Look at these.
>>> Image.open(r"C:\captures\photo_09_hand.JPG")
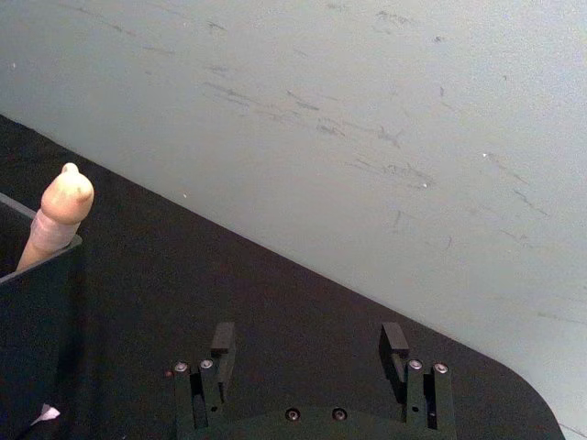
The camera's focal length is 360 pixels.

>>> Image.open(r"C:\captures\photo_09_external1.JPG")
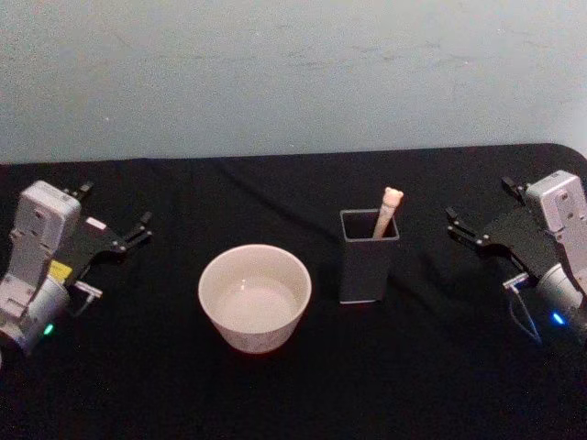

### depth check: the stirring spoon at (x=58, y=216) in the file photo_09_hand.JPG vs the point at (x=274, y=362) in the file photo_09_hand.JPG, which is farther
the point at (x=274, y=362) in the file photo_09_hand.JPG

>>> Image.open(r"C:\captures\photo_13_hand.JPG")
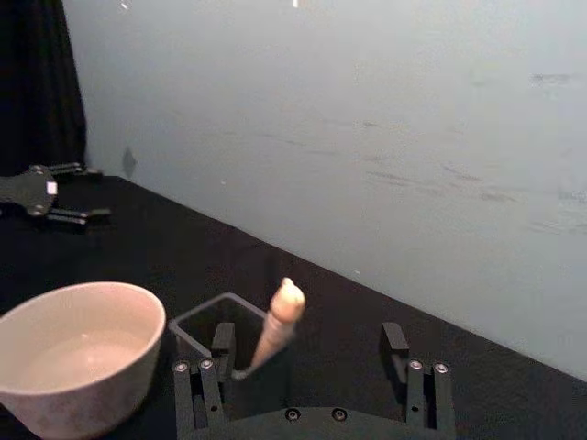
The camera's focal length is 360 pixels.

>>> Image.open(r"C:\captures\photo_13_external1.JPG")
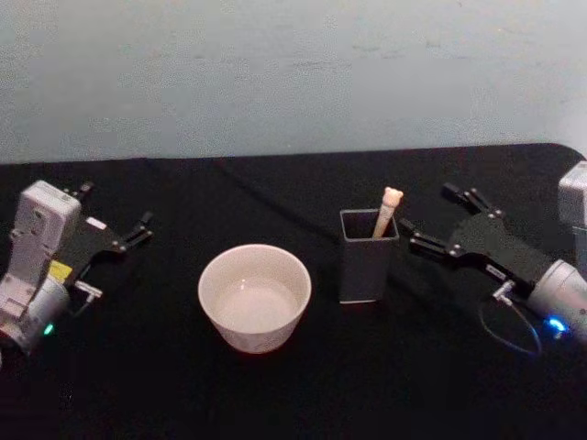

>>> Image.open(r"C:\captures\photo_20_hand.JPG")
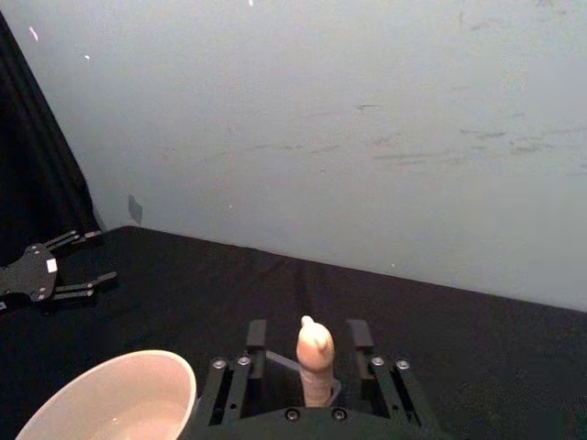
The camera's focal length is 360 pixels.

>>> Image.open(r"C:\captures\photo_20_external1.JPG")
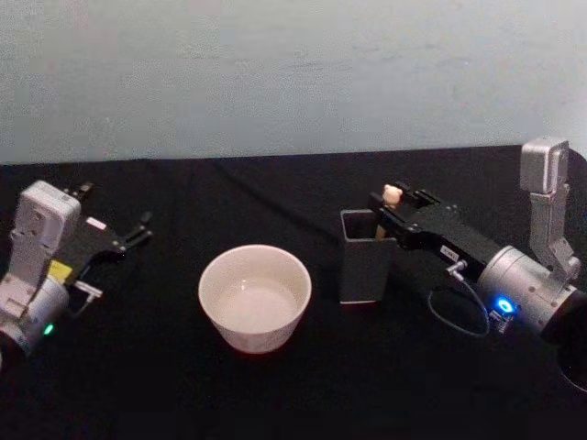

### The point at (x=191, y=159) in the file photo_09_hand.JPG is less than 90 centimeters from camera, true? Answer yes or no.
yes

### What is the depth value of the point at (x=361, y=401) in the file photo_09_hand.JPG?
30.2 centimeters

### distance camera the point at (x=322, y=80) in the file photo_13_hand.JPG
47.5 centimeters

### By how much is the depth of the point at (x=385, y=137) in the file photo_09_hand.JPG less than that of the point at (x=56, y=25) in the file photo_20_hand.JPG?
31.9 centimeters

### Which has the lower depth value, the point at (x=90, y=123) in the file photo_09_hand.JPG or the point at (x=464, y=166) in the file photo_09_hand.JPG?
the point at (x=464, y=166) in the file photo_09_hand.JPG

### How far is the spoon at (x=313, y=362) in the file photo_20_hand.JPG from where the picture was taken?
14.8 centimeters

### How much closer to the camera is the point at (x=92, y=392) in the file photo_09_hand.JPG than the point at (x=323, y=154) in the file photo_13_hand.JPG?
26.9 centimeters

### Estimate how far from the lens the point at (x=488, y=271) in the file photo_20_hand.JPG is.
40.1 centimeters

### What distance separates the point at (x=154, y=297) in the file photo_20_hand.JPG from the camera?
54.9 centimeters

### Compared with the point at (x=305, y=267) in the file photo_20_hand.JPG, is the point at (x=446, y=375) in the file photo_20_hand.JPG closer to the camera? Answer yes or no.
yes

